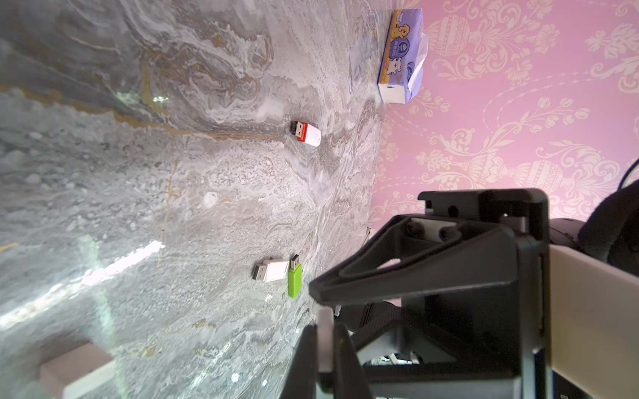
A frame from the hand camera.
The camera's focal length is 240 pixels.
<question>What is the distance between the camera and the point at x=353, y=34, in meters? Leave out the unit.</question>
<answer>0.308</answer>
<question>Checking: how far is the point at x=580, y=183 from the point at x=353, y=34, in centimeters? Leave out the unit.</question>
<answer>64.7</answer>
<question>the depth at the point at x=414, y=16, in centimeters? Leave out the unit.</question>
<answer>44.6</answer>
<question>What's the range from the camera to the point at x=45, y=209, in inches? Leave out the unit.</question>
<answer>3.4</answer>
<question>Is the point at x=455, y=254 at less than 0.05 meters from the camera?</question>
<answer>no</answer>
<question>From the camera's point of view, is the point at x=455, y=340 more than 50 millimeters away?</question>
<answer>yes</answer>
